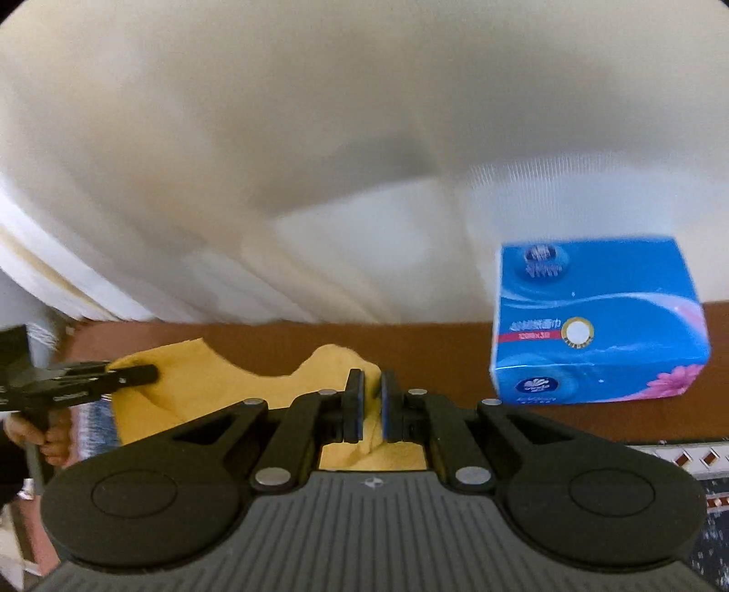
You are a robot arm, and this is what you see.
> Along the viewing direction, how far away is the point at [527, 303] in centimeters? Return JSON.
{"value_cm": 17.0}
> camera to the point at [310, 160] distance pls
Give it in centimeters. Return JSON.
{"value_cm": 18.7}
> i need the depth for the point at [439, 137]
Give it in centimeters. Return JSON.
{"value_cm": 15.4}
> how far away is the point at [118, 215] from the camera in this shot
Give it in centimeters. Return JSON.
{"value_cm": 26.7}
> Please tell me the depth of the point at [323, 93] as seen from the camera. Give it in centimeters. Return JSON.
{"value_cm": 14.8}
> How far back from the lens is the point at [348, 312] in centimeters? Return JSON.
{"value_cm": 29.7}
